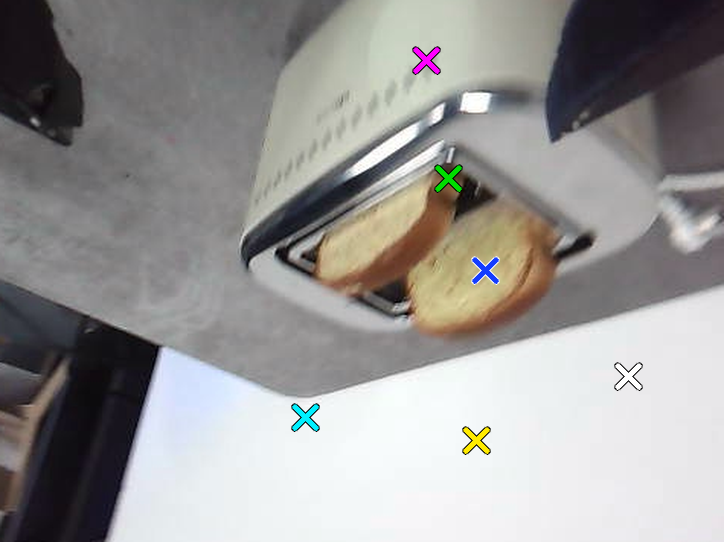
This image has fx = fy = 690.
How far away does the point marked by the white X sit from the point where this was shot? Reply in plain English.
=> Approximately 809 mm.
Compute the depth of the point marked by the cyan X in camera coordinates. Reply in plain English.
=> The depth is 1235 mm.
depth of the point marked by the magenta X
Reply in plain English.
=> Close to 354 mm.
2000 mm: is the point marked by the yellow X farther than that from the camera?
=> Nope
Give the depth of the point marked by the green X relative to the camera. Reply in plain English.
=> Somewhere near 361 mm.
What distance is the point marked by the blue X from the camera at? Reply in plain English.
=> About 412 mm.
